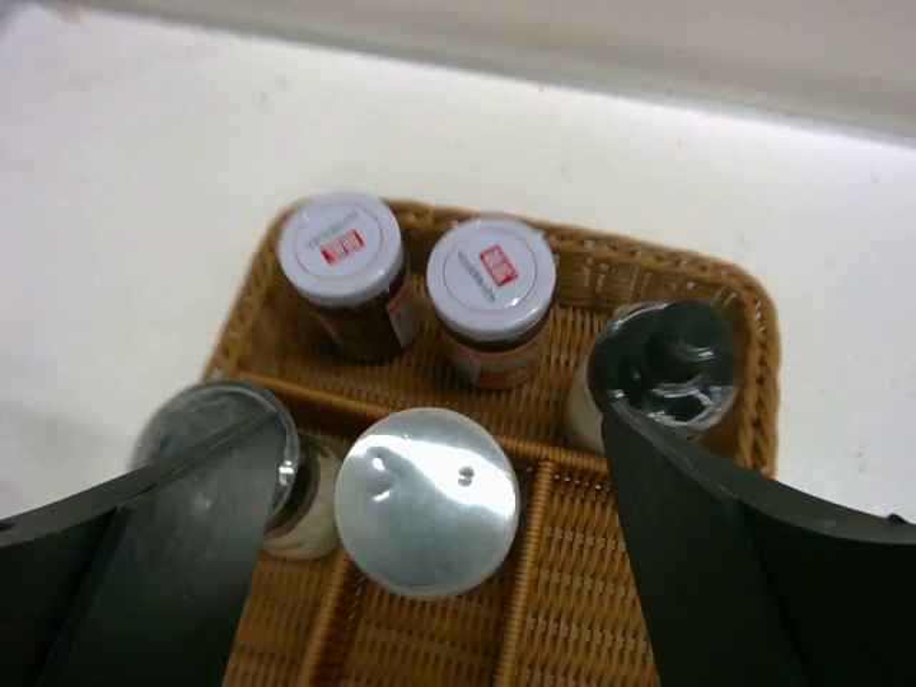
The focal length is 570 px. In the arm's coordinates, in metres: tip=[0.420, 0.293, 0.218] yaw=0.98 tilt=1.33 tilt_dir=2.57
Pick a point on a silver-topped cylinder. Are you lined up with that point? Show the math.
Silver-topped cylinder: pixel (428, 501)
Spot straight below the gripper: (452, 454)
Gap right in the image: about -0.008 m
Gap up in the image: about -0.014 m
Image right, in the arm's axes = (cos(yaw), sin(yaw)) = (cos(0.98), sin(0.98)) = (0.557, 0.830)
Image up, in the arm's axes = (-sin(yaw), cos(yaw)) = (-0.830, 0.557)
Move = gap right * image right + gap up * image up = -0.008 * (0.557, 0.830) + (-0.014) * (-0.830, 0.557) = (0.007, -0.014) m
New position = tip + move = (0.420, 0.293) + (0.007, -0.014) = (0.427, 0.279) m
Length of the move = sqrt(0.007^2 + (-0.014)^2) = 0.016 m
Lined up (within 0.02 m)? 0.016 < 0.02, so yes
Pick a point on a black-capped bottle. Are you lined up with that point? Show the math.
Black-capped bottle: pixel (663, 359)
Spot straight below the gripper: (452, 454)
Gap right in the image: about 0.077 m
Gap up in the image: about 0.041 m
Image right, in the arm's axes = (cos(yaw), sin(yaw)) = (cos(0.98), sin(0.98)) = (0.557, 0.830)
Image up, in the arm's axes = (-sin(yaw), cos(yaw)) = (-0.830, 0.557)
Move = gap right * image right + gap up * image up = 0.077 * (0.557, 0.830) + 0.041 * (-0.830, 0.557) = (0.009, 0.087) m
New position = tip + move = (0.420, 0.293) + (0.009, 0.087) = (0.429, 0.380) m
Length of the move = sqrt(0.009^2 + 0.087^2) = 0.087 m
Lined up (within 0.02 m)? 0.087 >= 0.02, so no
